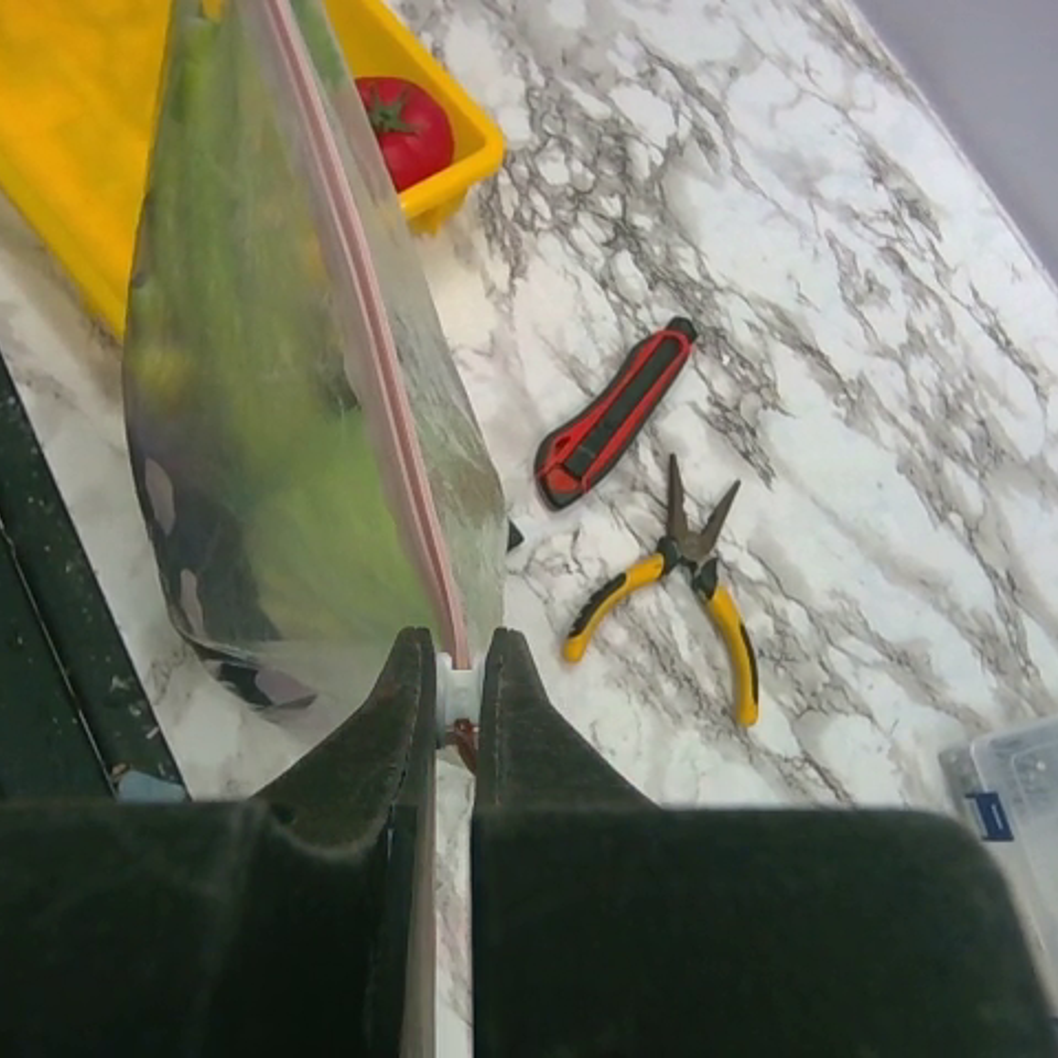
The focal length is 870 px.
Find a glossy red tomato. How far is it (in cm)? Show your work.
Position in the image: (406, 131)
Endpoints: (392, 77), (430, 176)
Size in the image = sqrt((430 - 392)**2 + (176 - 77)**2) = 106 px
Actual size ~ 6.2 cm
Distance = focal length * actual size / size in the image = 870 * 6.2 / 106 = 50.9 cm
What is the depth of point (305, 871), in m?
0.043
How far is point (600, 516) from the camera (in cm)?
50.7
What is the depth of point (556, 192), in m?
0.577
